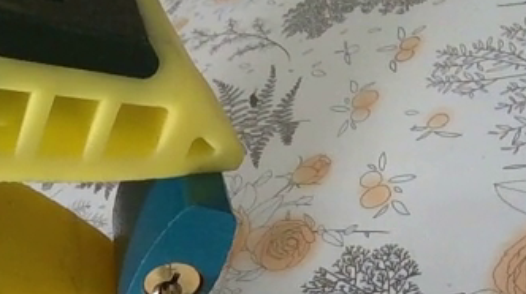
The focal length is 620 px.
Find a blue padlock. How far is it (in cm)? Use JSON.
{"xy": [176, 220], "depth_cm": 10.4}
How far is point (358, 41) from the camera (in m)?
0.324
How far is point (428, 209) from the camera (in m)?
0.233
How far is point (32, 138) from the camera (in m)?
0.085
